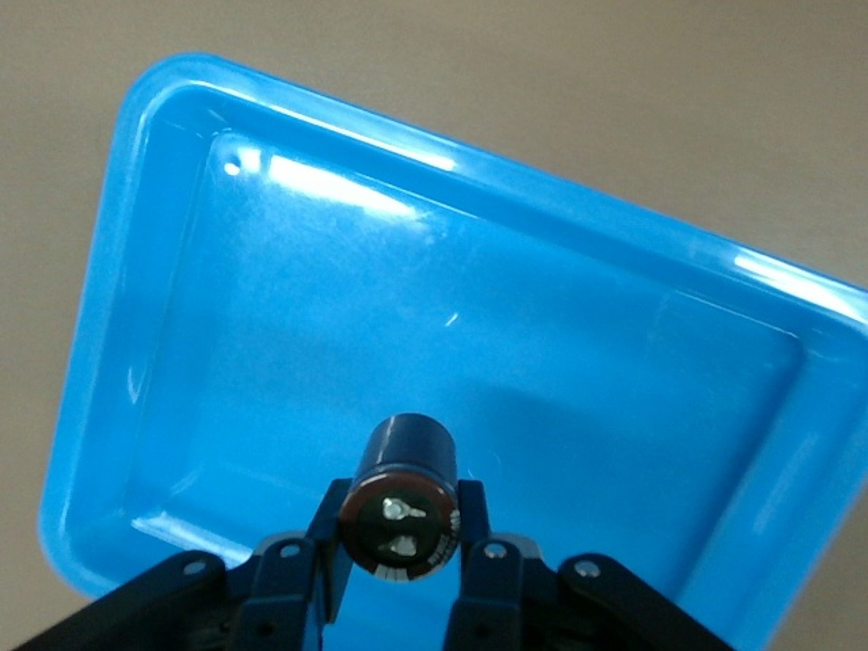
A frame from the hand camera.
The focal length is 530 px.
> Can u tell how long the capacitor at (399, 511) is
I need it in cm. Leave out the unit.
4.8
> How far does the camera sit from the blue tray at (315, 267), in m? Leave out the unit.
0.243
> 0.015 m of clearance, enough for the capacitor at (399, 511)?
no
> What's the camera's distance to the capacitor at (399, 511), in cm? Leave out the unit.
13.4
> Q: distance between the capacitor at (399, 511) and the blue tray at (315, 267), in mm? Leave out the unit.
141
